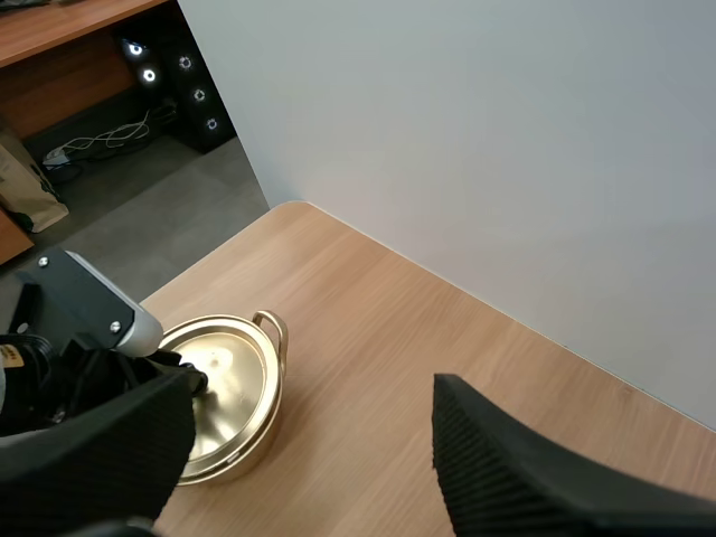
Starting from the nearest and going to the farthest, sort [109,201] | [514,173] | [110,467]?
[110,467]
[514,173]
[109,201]

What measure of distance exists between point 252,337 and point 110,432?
0.385 meters

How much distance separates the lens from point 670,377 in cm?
40.2

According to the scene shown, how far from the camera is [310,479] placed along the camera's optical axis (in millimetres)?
429

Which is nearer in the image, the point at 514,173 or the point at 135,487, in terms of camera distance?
the point at 135,487

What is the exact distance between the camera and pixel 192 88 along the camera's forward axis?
220.3 centimetres

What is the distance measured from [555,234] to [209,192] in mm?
2024

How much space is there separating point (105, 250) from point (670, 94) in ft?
7.205

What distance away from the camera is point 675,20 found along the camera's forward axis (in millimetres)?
237

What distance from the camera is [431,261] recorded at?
57.1cm

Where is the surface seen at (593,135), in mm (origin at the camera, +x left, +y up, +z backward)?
(-168, 99, -310)

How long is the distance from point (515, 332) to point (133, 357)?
398 mm

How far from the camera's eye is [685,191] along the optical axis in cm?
28.9

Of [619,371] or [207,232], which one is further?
[207,232]

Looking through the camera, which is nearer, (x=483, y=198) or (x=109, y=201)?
(x=483, y=198)

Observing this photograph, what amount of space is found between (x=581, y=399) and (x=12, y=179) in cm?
249.5

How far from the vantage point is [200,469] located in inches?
14.72

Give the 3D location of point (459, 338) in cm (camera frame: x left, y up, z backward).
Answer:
(-11.6, -7.7, -51.2)

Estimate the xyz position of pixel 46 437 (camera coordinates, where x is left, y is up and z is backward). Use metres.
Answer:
(0.054, -0.029, -0.074)

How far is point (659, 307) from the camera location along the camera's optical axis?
36.2cm

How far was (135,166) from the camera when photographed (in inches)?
96.47

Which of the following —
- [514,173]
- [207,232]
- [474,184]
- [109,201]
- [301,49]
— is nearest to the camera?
[514,173]

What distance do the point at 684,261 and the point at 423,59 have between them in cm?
26.3
